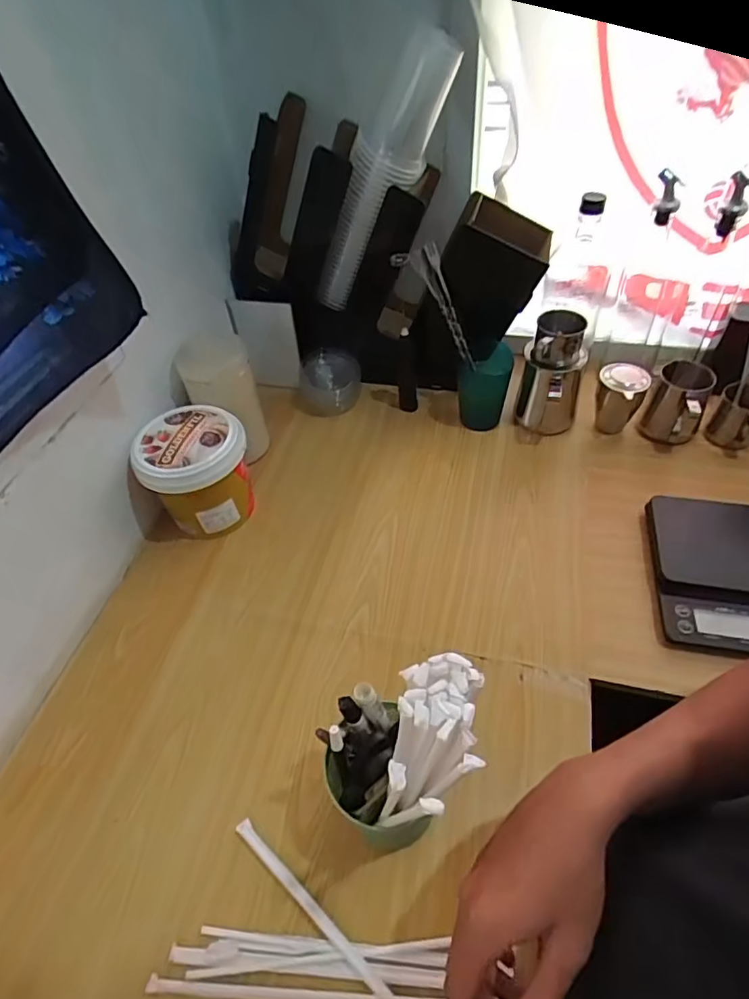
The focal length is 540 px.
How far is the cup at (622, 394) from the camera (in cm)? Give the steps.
Edge pixels: (617, 362), (617, 434)
Physical size ≈ 9.9 cm
Apparent size = 434 − 362 = 72 px
Distance from the camera = focal length × physical size / apparent size = 540 × 9.9 / 72 = 74.2 cm
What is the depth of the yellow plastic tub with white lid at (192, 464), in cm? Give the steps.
Edge pixels: (192, 404), (192, 538)
Physical size ≈ 17.1 cm
Apparent size = 538 − 404 = 134 px
Distance from the camera = focal length × physical size / apparent size = 540 × 17.1 / 134 = 68.9 cm
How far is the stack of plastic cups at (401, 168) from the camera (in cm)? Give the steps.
Edge pixels: (433, 26), (337, 311)
Physical size ≈ 37.7 cm
Apparent size = √((433 − 337)² + (311 − 26)²) = 301 px
Distance from the camera = focal length × physical size / apparent size = 540 × 37.7 / 301 = 67.6 cm
